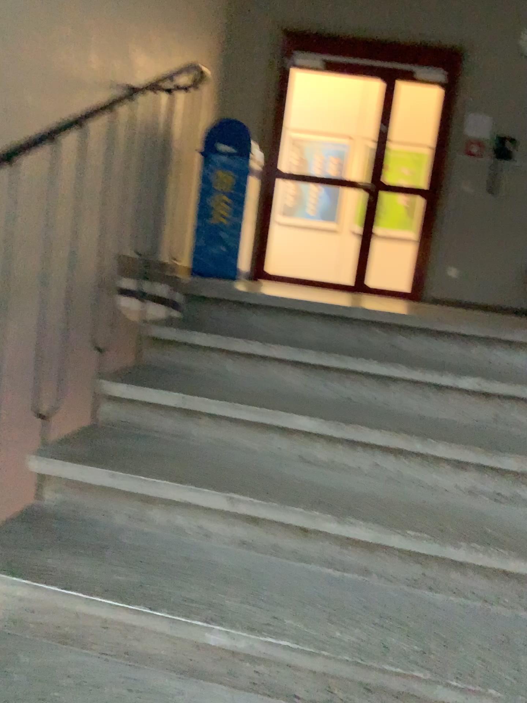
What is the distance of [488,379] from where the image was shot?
2121mm

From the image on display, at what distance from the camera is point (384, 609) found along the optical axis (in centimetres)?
135

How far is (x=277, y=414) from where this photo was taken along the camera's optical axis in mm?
1812

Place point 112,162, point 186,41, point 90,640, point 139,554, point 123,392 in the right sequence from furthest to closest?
point 186,41, point 112,162, point 123,392, point 139,554, point 90,640

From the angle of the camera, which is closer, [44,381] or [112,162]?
[44,381]

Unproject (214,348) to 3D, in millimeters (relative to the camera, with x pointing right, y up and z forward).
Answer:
(-179, -18, 2164)

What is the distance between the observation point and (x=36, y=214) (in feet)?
7.33

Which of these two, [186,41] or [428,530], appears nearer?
[428,530]

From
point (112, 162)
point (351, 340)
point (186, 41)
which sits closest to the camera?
point (351, 340)

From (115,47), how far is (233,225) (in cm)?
172

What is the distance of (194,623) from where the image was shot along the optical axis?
125 cm

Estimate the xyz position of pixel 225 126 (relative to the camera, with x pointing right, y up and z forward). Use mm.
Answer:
(-262, 1524, 4105)

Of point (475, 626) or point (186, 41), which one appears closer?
point (475, 626)

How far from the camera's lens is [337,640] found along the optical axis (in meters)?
1.23

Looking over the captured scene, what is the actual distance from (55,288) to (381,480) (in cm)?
155

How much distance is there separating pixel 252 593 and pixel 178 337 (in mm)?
1049

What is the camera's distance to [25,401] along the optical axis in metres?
2.21

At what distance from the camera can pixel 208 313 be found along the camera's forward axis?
7.91 feet

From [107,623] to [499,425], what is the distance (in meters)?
1.33

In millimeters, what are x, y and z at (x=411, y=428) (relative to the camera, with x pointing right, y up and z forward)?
(468, -265, 1835)

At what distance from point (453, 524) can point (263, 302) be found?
4.12 feet

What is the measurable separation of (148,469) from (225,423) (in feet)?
1.00

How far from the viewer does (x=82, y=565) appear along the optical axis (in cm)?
138
